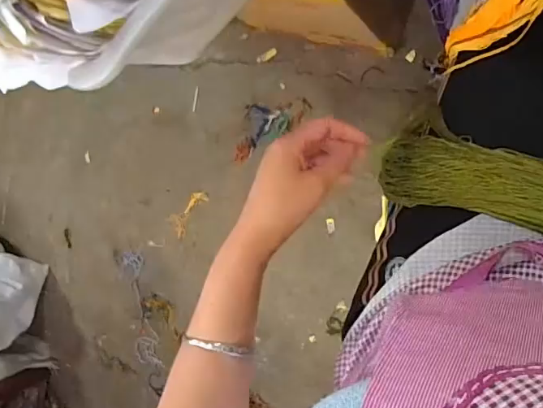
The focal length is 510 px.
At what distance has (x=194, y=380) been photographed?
383mm

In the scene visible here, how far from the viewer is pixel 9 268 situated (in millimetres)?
1309

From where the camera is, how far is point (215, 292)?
0.41 meters

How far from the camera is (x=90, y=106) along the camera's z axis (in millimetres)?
1342

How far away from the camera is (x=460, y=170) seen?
0.41 meters

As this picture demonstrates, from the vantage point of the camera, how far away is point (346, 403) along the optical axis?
0.21 m

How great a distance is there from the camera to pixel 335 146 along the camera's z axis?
0.47 m
